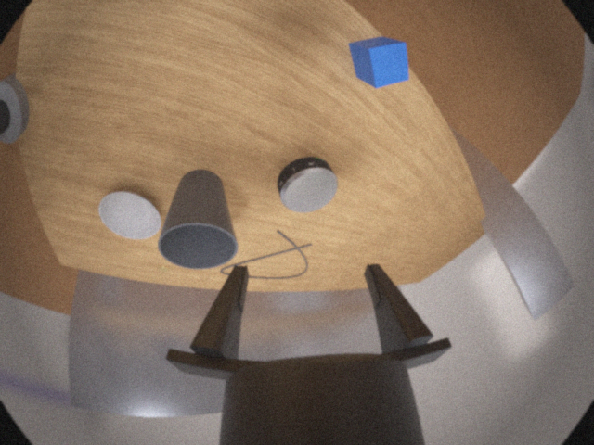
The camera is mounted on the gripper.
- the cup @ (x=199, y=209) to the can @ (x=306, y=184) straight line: 5.6 in
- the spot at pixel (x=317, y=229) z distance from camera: 17.1 in
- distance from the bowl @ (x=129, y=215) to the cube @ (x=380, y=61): 15.3 in
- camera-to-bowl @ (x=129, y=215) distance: 10.4 in
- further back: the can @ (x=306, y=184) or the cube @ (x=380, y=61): the can
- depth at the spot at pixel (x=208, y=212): 8.0 in
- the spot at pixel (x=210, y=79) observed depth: 6.8 in
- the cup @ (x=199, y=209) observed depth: 7.9 in
